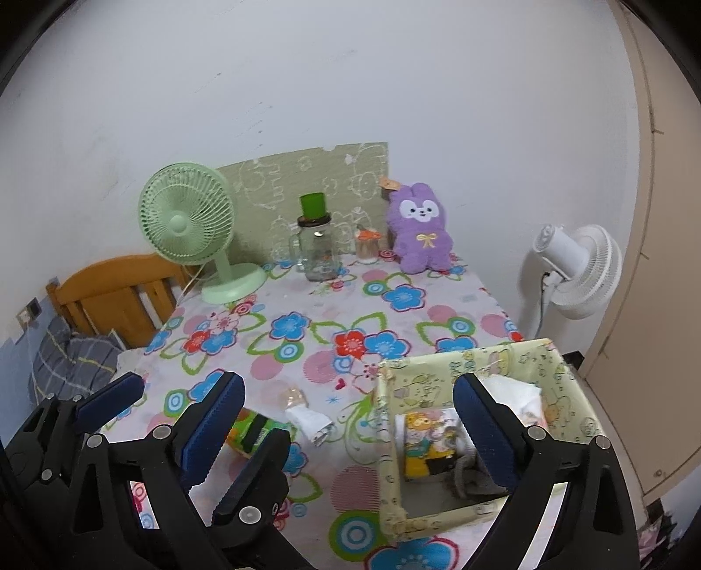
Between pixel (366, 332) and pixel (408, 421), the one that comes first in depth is pixel (408, 421).
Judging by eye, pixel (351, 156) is 22.9 inches from the camera.
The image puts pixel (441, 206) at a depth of 23.1 inches.
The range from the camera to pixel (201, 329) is 19.3 inches.
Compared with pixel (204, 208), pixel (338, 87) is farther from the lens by 2.6 inches.
